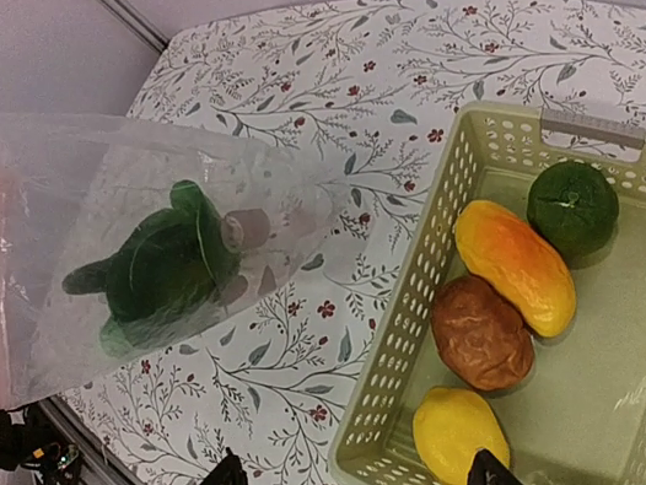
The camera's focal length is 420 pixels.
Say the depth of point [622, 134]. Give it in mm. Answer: 232
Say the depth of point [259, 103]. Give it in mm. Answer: 538
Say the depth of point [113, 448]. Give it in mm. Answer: 454
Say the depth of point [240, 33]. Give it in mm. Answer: 638
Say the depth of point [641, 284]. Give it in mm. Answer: 259
